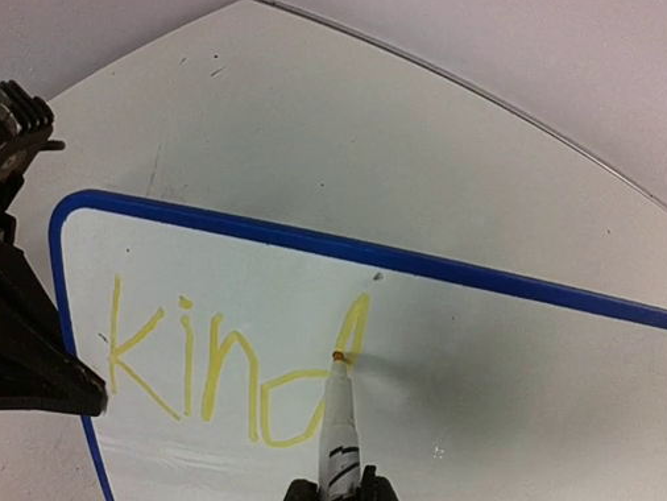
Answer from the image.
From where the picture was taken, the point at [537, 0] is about 0.444 m away.
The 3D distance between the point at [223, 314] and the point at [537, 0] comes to 0.517 m.
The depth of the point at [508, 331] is 0.125 m.
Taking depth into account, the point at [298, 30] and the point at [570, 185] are 0.422 m apart.
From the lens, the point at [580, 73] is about 0.461 m away.
